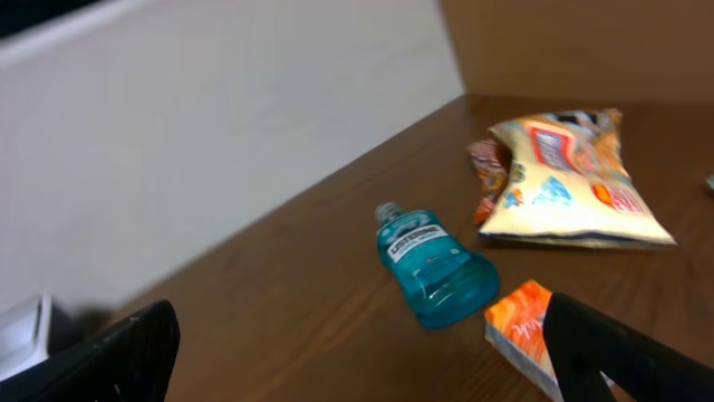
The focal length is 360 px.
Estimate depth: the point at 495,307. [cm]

26

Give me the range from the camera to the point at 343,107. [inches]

25

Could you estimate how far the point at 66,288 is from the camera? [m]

0.54

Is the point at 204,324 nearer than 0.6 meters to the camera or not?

yes

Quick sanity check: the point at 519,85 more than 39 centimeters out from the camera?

yes

